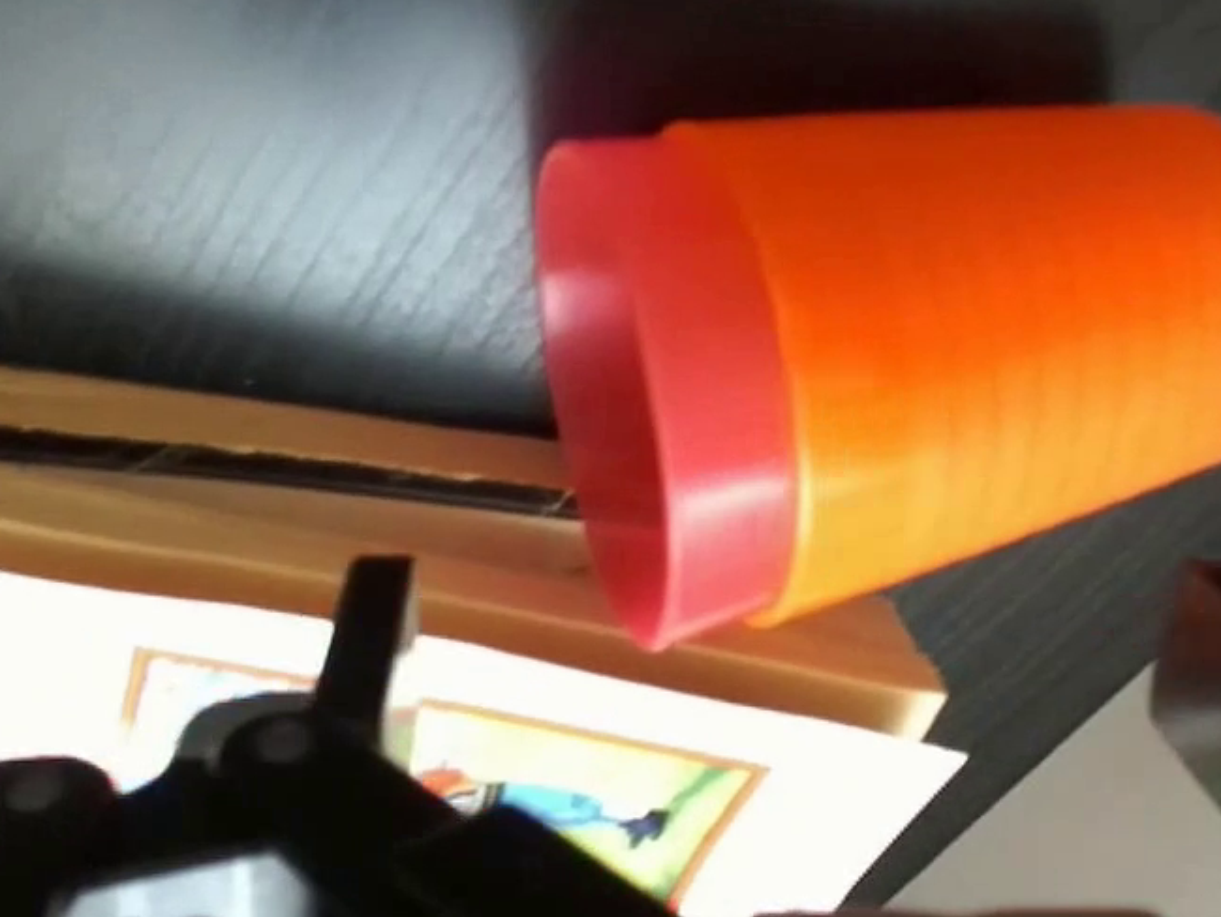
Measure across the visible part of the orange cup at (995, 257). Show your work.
Real span ≈ 6.2 cm
Edges: (968, 111), (1047, 525)
Apparent span = √((1047 − 968)² + (525 − 111)²) = 421 px
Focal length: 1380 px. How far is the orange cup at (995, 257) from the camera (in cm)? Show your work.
Distance = focal length × real span / apparent span = 1380 × 6.2 / 421 = 20.3 cm
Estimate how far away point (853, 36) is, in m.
0.23
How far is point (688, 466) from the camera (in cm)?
17.7
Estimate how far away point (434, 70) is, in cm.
22.6
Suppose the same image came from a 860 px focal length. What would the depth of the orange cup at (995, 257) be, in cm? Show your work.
Distance = focal length × real span / apparent span = 860 × 6.2 / 421 = 12.7 cm
